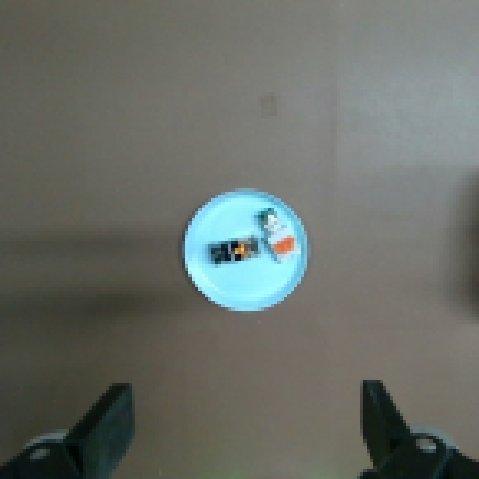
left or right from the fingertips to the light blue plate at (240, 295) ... left
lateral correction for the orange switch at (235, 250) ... left
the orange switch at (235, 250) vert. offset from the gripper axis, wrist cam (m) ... up: 0.017
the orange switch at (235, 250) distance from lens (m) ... 0.559
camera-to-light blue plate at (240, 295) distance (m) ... 0.603
